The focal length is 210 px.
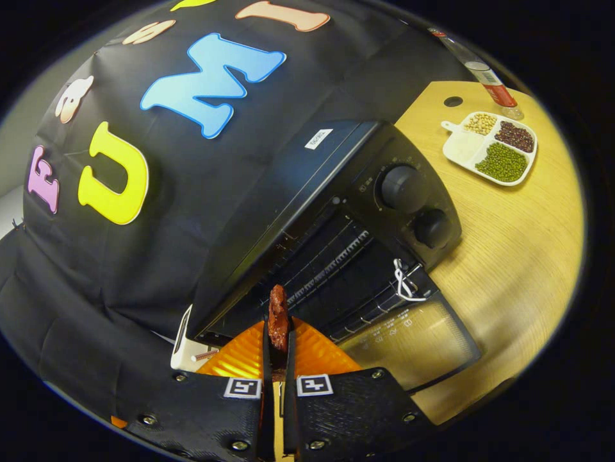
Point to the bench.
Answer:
[516,237]

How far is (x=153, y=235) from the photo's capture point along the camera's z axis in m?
0.494

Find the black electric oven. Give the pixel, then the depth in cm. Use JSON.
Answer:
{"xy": [349, 212], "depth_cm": 14.6}

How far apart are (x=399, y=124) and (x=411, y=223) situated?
0.409 metres

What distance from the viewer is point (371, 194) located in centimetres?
14.0

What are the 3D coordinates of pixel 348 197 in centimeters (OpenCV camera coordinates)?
(2.8, -2.5, 13.7)

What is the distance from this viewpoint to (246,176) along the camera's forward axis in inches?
19.59

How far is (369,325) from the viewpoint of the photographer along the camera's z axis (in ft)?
0.685

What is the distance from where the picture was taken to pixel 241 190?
512 millimetres

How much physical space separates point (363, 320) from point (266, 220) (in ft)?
0.538

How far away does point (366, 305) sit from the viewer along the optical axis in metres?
0.223

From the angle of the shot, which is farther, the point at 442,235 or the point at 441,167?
the point at 441,167

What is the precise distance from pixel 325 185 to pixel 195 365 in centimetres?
44.7

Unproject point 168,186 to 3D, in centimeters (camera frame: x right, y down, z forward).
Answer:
(-36.8, -14.1, 44.9)

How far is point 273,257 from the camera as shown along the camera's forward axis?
14.6 centimetres

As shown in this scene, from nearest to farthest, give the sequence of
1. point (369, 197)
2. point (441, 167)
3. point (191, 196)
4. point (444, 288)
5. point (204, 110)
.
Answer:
point (369, 197) < point (444, 288) < point (441, 167) < point (204, 110) < point (191, 196)

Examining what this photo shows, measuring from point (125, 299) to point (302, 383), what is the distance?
0.891 metres

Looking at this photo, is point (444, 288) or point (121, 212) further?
point (121, 212)

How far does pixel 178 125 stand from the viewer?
376mm
